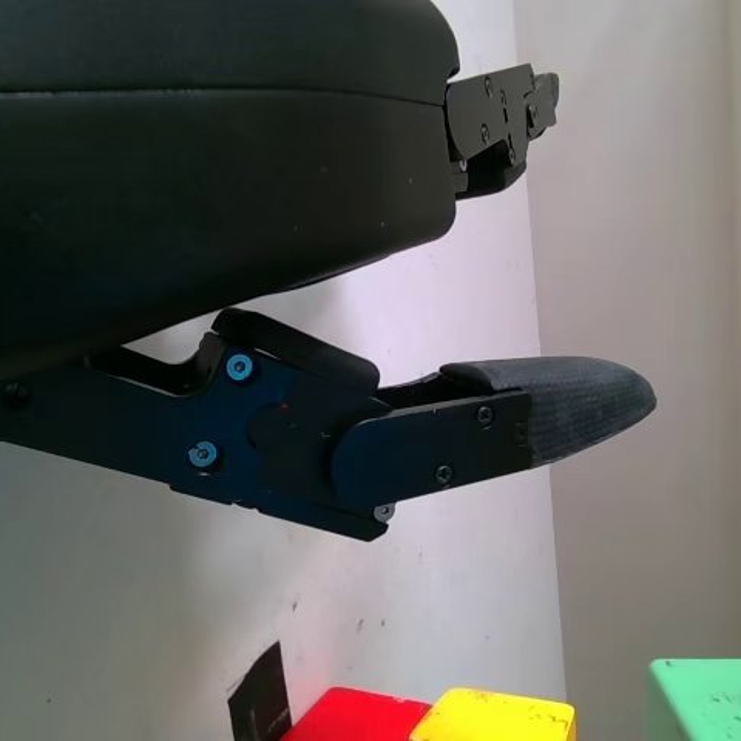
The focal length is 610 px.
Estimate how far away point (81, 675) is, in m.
0.129
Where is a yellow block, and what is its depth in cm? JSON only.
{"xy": [468, 713], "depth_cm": 18.2}
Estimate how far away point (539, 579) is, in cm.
43.6
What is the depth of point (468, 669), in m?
0.317
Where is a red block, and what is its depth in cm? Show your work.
Location: (348, 713)
Edges: (307, 714), (425, 714)
Size in the image = 425 - 307 = 118 px
Actual size ≈ 3.8 cm
Depth = focal length × actual size / size in the image = 610 × 3.8 / 118 = 19.6 cm
